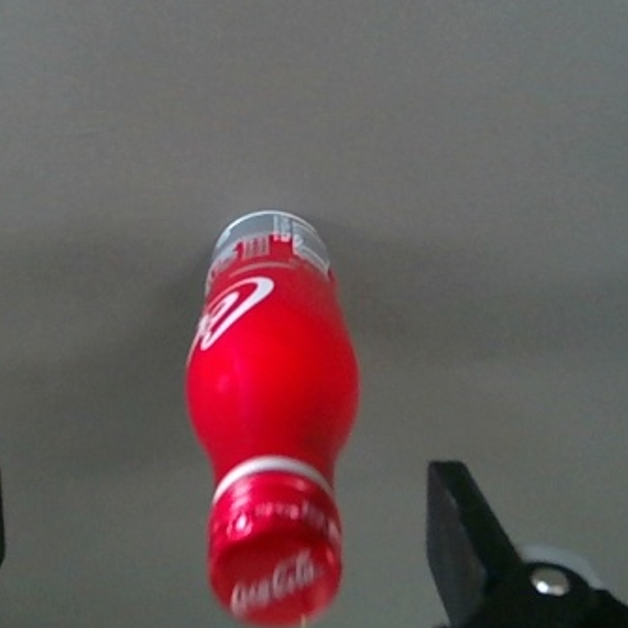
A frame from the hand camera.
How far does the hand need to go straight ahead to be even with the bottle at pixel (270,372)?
2.5 centimeters
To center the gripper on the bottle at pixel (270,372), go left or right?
right
